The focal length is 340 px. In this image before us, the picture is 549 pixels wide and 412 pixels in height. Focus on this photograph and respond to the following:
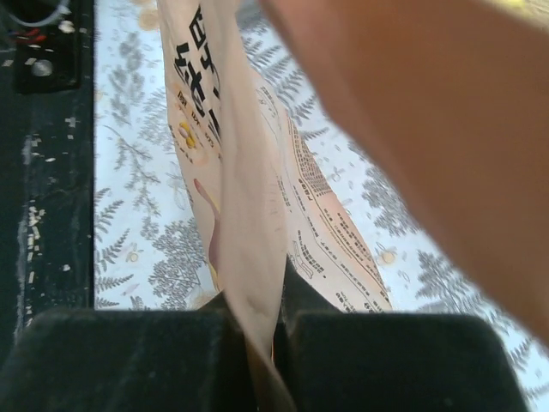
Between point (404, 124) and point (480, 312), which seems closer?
point (480, 312)

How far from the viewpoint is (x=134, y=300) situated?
304 millimetres

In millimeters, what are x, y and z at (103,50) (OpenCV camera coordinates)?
(-185, -172, 360)

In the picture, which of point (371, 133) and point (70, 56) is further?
point (70, 56)

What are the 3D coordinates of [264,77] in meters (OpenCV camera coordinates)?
(-0.010, -0.134, 0.342)

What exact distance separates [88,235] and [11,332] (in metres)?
0.108

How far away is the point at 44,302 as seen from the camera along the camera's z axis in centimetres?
31.1

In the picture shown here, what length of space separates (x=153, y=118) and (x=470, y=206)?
31.3 cm

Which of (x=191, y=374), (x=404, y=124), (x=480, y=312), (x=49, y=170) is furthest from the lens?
(x=49, y=170)

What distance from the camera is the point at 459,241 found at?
0.303 metres

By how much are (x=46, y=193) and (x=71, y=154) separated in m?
0.046

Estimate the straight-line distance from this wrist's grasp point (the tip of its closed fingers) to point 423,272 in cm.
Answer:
20.0

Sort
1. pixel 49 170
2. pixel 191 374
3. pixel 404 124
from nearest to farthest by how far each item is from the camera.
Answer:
pixel 191 374, pixel 404 124, pixel 49 170

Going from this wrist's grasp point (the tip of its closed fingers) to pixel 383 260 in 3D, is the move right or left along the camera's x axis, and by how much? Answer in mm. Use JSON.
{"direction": "right", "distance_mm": 97}

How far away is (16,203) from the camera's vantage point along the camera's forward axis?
0.330 metres

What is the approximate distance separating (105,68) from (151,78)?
0.054 metres

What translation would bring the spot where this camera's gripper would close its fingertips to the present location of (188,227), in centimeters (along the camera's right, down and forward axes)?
(-8.0, -0.2, 16.6)

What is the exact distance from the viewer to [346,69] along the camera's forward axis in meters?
0.333

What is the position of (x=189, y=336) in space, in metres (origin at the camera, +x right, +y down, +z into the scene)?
(-0.008, 0.013, 0.033)

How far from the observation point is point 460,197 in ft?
0.990

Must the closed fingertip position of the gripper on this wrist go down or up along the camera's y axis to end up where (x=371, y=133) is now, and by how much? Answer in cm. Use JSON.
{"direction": "up", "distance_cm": 9.3}

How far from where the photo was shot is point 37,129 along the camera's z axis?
347 mm

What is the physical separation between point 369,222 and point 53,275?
0.983ft

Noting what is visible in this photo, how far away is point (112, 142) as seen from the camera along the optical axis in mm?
337

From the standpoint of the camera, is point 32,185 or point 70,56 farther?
point 70,56

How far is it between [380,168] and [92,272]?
289mm

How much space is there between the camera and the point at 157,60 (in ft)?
1.157
